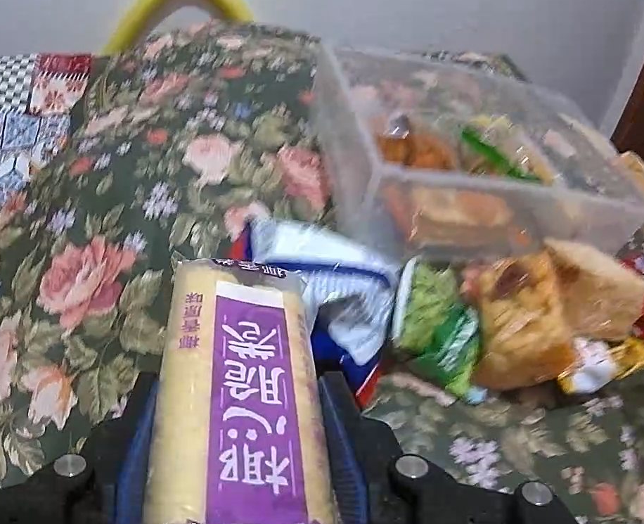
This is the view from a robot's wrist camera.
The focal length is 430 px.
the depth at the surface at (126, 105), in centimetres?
approx. 39.4 centimetres
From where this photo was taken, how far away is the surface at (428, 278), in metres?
approx. 0.226 metres
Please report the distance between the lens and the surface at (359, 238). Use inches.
approx. 9.6 inches
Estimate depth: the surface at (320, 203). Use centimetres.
approx. 29.4 centimetres
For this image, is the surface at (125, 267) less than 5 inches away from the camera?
no
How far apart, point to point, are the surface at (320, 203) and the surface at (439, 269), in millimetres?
approx. 91 millimetres
